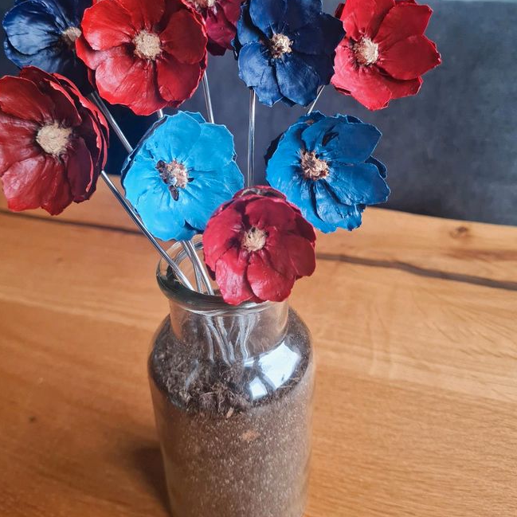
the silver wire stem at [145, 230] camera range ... 0.463 meters
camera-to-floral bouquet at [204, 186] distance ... 0.449 meters
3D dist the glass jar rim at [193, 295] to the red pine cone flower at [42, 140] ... 0.116 meters
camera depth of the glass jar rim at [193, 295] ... 0.488 meters
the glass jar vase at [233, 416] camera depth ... 0.521 meters
